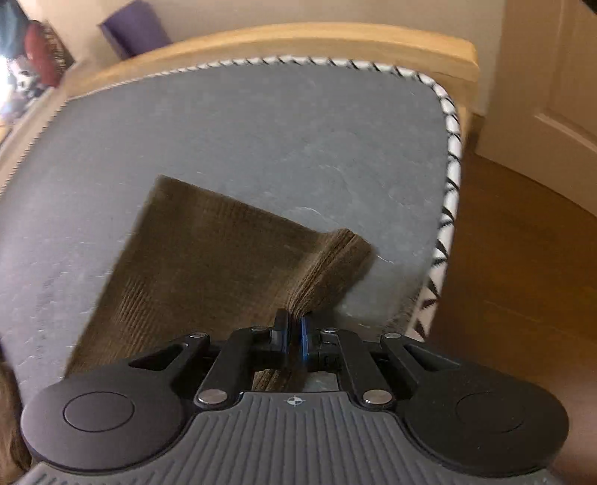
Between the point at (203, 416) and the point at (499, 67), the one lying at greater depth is the point at (499, 67).
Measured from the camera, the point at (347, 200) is 23.2 centimeters away.
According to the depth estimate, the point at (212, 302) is 18.5 centimeters from the camera.
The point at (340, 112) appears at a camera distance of 28.7 centimeters.
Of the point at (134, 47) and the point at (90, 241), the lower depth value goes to the point at (90, 241).
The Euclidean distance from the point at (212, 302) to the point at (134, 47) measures 108.9 centimeters.
